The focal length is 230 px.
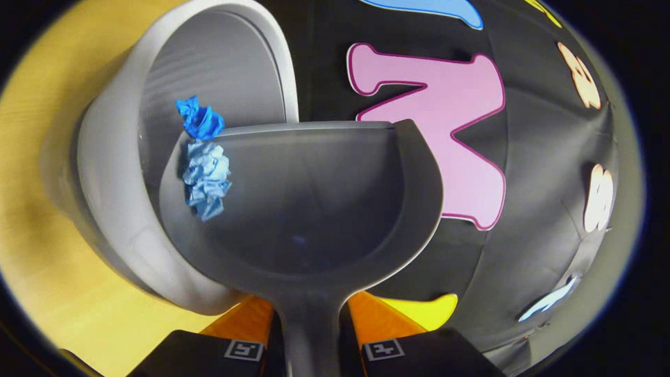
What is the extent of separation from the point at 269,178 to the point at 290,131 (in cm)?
4.6

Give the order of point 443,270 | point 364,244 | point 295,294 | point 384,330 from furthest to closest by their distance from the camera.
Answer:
point 443,270 > point 364,244 > point 295,294 > point 384,330

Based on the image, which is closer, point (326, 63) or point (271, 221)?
point (271, 221)

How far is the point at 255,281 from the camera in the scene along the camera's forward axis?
4.51 inches

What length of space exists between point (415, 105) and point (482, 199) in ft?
0.708

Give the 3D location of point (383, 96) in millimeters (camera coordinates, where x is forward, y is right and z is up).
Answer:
(328, 83, 169)

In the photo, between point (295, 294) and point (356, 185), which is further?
point (356, 185)

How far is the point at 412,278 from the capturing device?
0.371 m

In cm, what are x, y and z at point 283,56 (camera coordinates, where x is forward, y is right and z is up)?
(16.1, -4.2, 13.4)

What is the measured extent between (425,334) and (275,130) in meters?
0.180

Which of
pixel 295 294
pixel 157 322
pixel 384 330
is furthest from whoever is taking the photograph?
pixel 157 322

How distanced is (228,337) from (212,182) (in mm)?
119

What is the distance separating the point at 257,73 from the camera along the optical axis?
16.8 cm

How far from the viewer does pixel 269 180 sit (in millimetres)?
161

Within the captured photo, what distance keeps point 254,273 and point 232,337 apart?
0.059m

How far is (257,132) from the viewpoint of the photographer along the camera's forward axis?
0.167 m

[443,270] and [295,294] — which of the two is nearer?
[295,294]

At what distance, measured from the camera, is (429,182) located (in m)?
0.152

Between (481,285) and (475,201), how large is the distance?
0.227 m

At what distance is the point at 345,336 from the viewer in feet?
0.250

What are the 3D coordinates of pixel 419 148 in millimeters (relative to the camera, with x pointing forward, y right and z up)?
(164, 68, 36)

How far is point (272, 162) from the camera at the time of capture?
6.48 inches

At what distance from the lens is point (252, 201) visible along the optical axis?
0.156m
